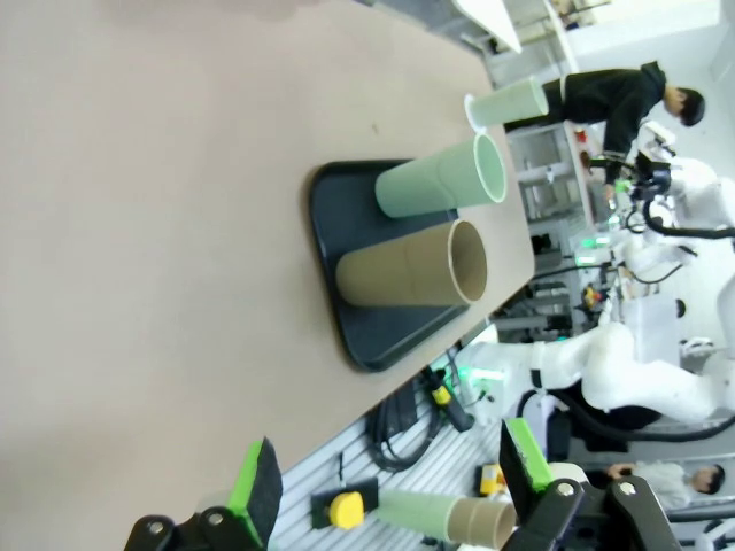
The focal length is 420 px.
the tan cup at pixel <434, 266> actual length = 6.6 inches
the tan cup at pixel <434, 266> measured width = 2.8 inches
